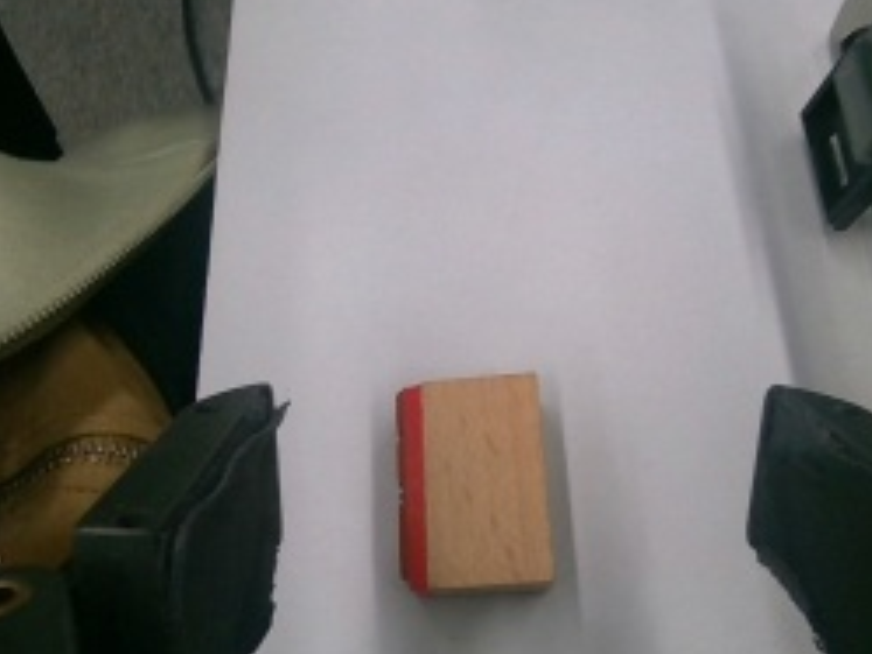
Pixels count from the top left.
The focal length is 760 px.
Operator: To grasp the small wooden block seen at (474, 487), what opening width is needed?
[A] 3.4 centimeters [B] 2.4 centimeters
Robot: B
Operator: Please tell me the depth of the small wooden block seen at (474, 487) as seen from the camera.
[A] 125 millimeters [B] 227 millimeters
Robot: A
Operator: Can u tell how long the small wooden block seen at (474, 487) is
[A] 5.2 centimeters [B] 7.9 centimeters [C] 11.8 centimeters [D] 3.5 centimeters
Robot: D
